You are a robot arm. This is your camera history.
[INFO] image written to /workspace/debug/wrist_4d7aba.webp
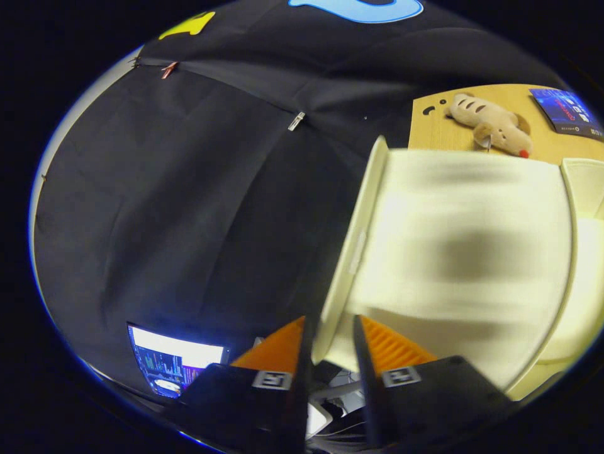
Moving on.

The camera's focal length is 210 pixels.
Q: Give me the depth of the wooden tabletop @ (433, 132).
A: about 41.9 centimeters
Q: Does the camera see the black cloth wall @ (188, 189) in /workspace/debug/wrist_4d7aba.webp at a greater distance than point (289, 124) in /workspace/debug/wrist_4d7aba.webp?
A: no
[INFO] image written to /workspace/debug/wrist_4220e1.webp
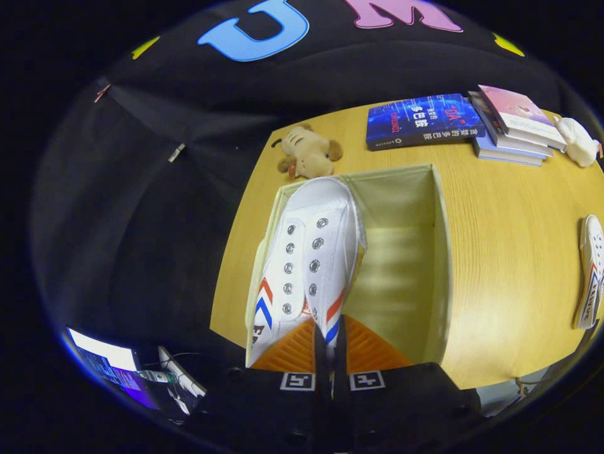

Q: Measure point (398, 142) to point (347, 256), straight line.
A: about 38.7 centimeters
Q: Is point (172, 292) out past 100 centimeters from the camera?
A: no
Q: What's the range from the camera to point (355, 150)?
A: about 47.5 centimeters
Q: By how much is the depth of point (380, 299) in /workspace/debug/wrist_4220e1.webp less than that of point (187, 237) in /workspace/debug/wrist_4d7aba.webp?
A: 30.2 centimeters
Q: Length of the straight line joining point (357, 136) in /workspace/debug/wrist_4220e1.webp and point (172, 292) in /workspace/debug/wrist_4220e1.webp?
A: about 96.9 centimeters
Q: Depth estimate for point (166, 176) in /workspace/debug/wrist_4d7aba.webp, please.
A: about 56.1 centimeters
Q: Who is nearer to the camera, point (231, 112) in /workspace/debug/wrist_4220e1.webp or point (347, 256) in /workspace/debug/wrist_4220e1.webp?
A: point (347, 256) in /workspace/debug/wrist_4220e1.webp
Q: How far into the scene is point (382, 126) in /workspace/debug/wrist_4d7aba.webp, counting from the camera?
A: about 74.0 centimeters
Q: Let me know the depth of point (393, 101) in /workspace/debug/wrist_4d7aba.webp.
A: about 60.0 centimeters
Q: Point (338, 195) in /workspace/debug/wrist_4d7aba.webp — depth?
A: about 82.7 centimeters
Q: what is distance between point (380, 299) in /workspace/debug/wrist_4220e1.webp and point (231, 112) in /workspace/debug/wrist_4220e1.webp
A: about 94.1 centimeters
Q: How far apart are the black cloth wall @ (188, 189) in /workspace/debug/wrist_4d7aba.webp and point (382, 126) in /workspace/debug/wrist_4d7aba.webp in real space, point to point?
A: about 80.1 centimeters
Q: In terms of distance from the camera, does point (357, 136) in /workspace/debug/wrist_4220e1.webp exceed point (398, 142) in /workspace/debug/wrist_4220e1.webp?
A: yes
